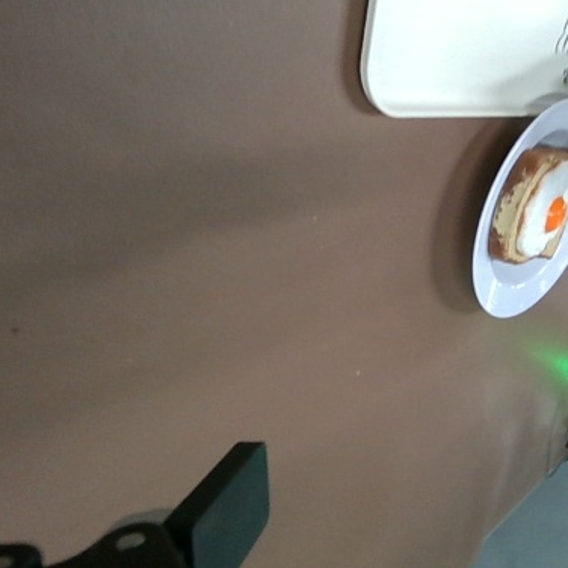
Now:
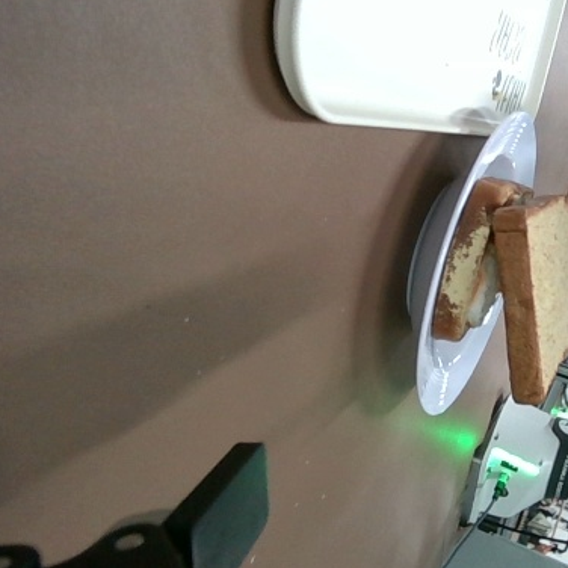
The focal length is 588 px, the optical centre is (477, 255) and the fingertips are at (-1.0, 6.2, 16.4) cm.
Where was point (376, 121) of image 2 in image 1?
[438, 113]
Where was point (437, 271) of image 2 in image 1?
[490, 212]
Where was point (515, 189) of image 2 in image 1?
[563, 156]
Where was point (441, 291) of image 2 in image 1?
[492, 225]
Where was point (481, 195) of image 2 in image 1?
[525, 160]
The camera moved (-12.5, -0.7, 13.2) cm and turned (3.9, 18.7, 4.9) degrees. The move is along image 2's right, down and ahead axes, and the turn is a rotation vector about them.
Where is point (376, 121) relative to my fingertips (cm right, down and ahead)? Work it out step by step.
Match in image 1: (438, 113)
Lens distortion: small
Without the rotation = (438, 113) rotated by (-3.9, -18.7, -4.9) degrees = (224, 158)
Parallax in x = 224 − 376 = -152 px
Pixels from centre = 224 − 477 = -253 px
Depth = (focal length × move right − pixels from centre × move ahead) ÷ parallax = (588 × (-12.5) − (-253) × 13.2) ÷ (-152) = (-7350 − (-3339.6)) ÷ (-152) = -4010.4 ÷ (-152) = 26.4 cm
Right of the camera = (x − centre x) × depth ÷ focal length = (376 − 477) × 26.4 ÷ 588 = -4.5 cm
Down from the camera = (y − centre y) × depth ÷ focal length = (121 − 255) × 26.4 ÷ 588 = -6.0 cm
From the fingertips = (right, down, depth) − fingertips = (-4.5, -6.0, 26.4) − (-1.0, 6.2, 16.4) = (-3.5, -12.2, 10.0) cm
Would closing now pinch that exact spot? no
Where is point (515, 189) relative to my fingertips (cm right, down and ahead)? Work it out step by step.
Match in image 1: (563, 156)
Lens distortion: small
Without the rotation = (563, 156) rotated by (-3.9, -18.7, -4.9) degrees = (362, 198)
Parallax in x = 362 − 515 = -153 px
Pixels from centre = 362 − 477 = -115 px
Depth = (focal length × move right − pixels from centre × move ahead) ÷ parallax = (588 × (-12.5) − (-115) × 13.2) ÷ (-153) = (-7350 − (-1518)) ÷ (-153) = -5832 ÷ (-153) = 38.1 cm
Right of the camera = (x − centre x) × depth ÷ focal length = (515 − 477) × 38.1 ÷ 588 = 2.5 cm
Down from the camera = (y − centre y) × depth ÷ focal length = (189 − 255) × 38.1 ÷ 588 = -4.3 cm
From the fingertips = (right, down, depth) − fingertips = (2.5, -4.3, 38.1) − (-1.0, 6.2, 16.4) = (3.5, -10.5, 21.7) cm
Would closing now pinch that exact spot? no
